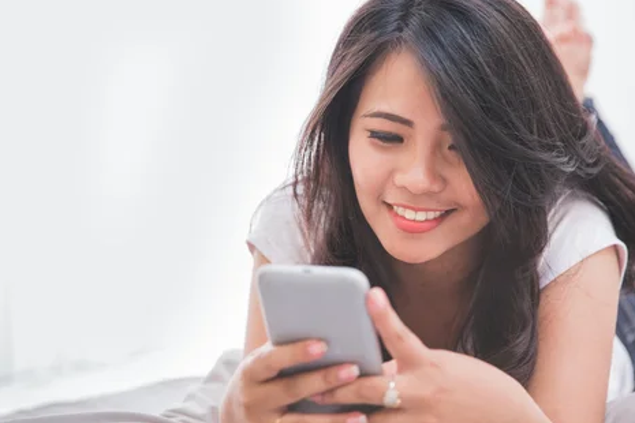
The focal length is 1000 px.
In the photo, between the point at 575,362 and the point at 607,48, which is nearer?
the point at 575,362

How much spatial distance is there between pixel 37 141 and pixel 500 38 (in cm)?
161

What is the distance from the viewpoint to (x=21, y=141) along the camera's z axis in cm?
250

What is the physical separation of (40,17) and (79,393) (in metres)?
0.95

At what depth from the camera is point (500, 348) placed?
139 centimetres

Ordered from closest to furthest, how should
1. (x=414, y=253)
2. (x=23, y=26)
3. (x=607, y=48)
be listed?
(x=414, y=253)
(x=23, y=26)
(x=607, y=48)

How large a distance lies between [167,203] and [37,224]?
431mm

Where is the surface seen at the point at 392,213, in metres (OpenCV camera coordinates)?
(0.10, 0.00, 1.27)

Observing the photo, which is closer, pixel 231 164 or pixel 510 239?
pixel 510 239

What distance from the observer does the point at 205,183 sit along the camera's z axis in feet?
9.79

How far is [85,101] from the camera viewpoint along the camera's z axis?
8.62 ft

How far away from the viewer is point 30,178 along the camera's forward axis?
2547 mm

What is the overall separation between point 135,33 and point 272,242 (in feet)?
4.63

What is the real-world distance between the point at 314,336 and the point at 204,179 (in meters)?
2.08

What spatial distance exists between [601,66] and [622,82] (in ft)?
0.34

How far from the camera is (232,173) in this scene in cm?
305

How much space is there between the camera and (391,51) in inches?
49.7

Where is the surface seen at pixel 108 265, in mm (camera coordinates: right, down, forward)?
(-580, 150, 2763)

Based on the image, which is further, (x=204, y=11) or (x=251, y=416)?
(x=204, y=11)

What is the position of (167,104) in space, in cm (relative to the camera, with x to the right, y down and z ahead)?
(-43, -31, 283)

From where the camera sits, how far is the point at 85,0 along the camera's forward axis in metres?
2.59

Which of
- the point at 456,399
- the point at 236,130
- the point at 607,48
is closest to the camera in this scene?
the point at 456,399

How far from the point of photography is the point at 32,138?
2.52 meters
